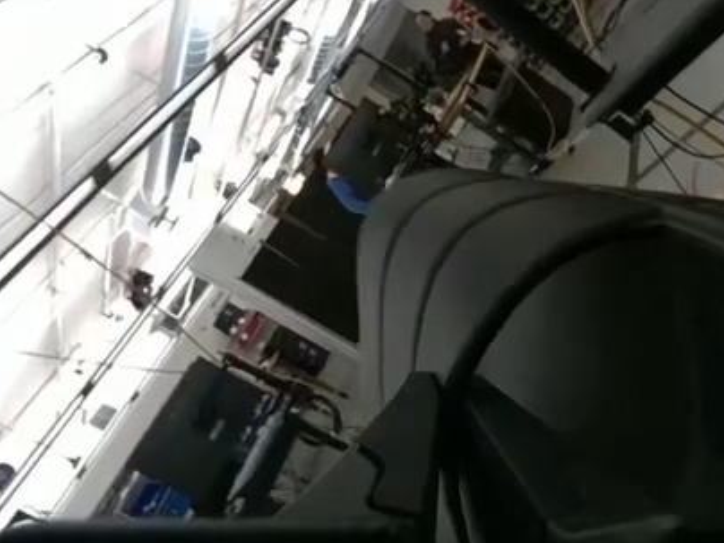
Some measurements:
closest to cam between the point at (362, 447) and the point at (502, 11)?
the point at (362, 447)
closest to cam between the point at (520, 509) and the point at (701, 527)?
the point at (701, 527)
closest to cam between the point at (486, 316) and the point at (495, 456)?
the point at (495, 456)
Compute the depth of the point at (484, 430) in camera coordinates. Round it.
8 centimetres
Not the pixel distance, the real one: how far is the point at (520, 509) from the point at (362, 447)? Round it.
2 centimetres
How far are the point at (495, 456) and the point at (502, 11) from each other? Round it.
98 centimetres
